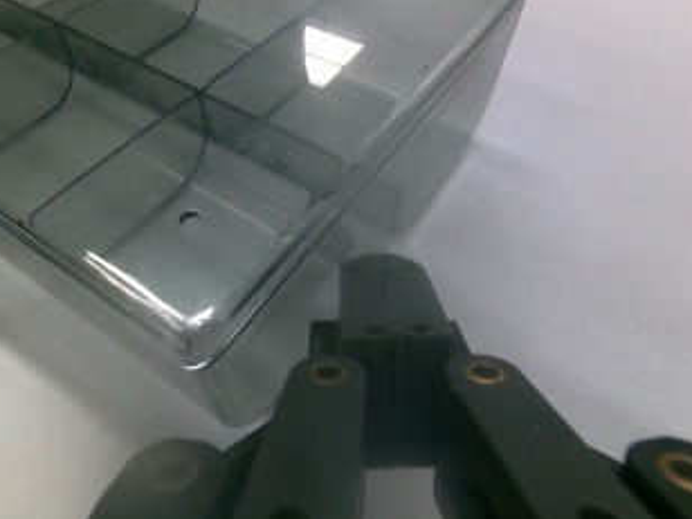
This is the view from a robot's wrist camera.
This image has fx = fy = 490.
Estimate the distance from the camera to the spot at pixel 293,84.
approx. 18.3cm
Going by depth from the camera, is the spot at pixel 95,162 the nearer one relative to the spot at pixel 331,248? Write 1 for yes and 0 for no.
0
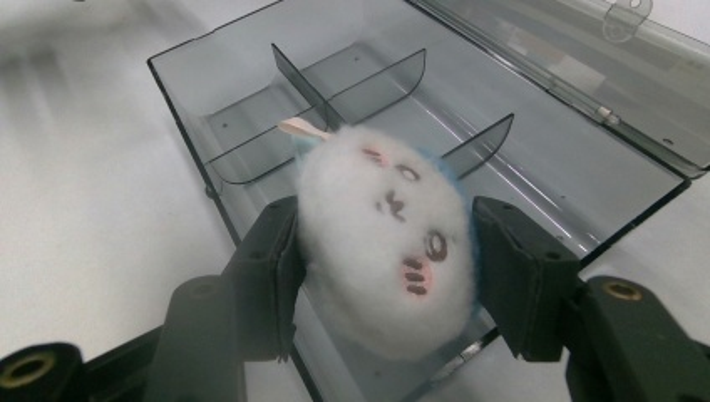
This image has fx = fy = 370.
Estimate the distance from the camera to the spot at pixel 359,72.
approx. 21.5cm
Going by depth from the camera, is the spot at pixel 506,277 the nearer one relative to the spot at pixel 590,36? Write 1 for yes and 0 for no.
1
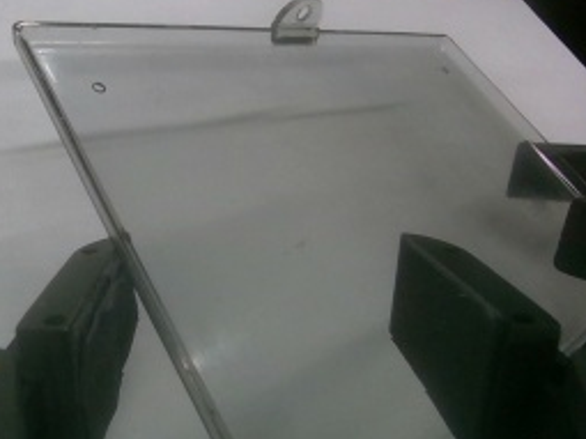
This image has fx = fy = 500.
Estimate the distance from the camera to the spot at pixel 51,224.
approx. 12.0cm
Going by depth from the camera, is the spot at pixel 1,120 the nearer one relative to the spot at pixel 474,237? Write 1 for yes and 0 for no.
1
